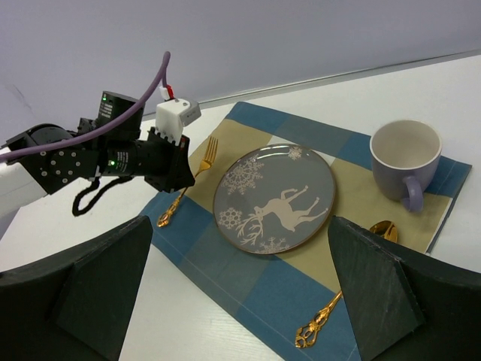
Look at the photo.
To be level with the gold spoon at x=306, y=335, the gripper must still advance 0.6 inches.
Compared with the fingertips, the gold spoon at x=306, y=335 sits off to the side by 3.5 inches to the right.
Lining my fingers up with the plate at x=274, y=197 takes a sideways move of 2.4 inches to the right.
To be in line with the mug, the fingertips should slide 9.0 inches to the right.
The Euclidean distance from the gripper fingertips to the placemat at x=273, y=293 is 12.4 inches.
